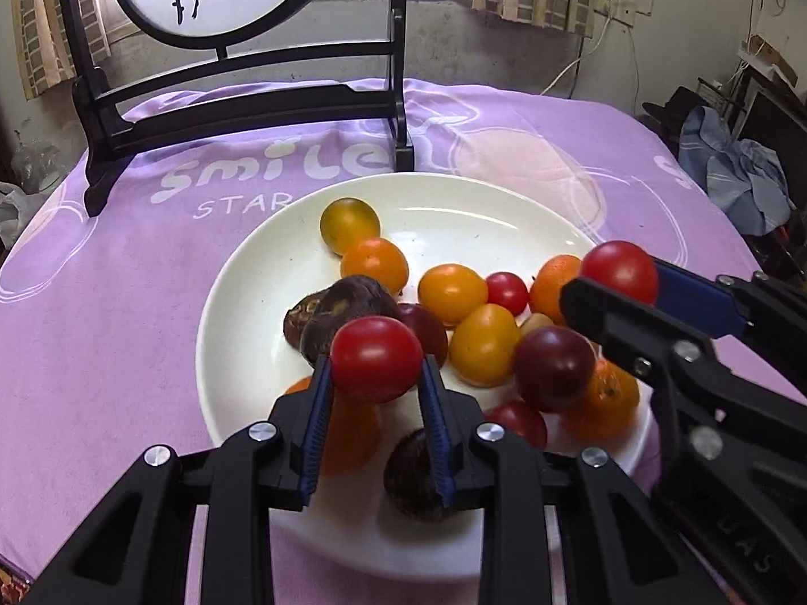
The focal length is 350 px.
If you cut the photo vertically between the round painted screen and the red tomato at pixel [376, 358], would the red tomato at pixel [376, 358] be on the left-hand piece?
=> no
If someone blew on the white plate at pixel [244, 270] from the side facing the middle of the photo, which way would it drift in the image, left or right?
=> left
In a depth visualization where nearer surfaces are drawn brighter, which would appear darker, the red tomato at pixel [376, 358] or the round painted screen?
=> the round painted screen
Drag the round painted screen horizontally toward the nearest side edge of the frame. Which of its sides is at the back, right or left?
=> right
Sweeping upward from the bottom border of the picture, would the round painted screen be reached after the red tomato at pixel [376, 358]?
=> yes
If the lens is focused on the red tomato at pixel [376, 358], should I tell the photographer to turn the focus nearer or farther to sharpen the round painted screen?
=> farther
